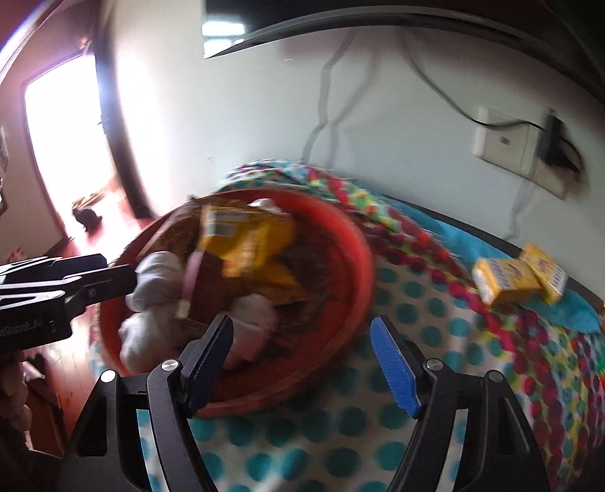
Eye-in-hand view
Which lies at a shorter distance from the camera: the spot at pixel 432,304 or the spot at pixel 319,240? spot at pixel 432,304
Which lies at a shorter distance from the camera: the dotted cloth at 434,303 or the spot at pixel 239,144? dotted cloth at 434,303
Which lies at a shorter distance from the camera: the spot at pixel 217,112 or the spot at pixel 227,189? spot at pixel 227,189
Which lies at a shorter distance from the camera: the spot at pixel 295,146 or the spot at pixel 164,307? spot at pixel 164,307
Length of the straight line joining the spot at pixel 432,304 and the dotted cloth at 434,303, in m? 0.004
How far does the spot at pixel 239,144 sit from the spot at pixel 295,146, in m? 0.200
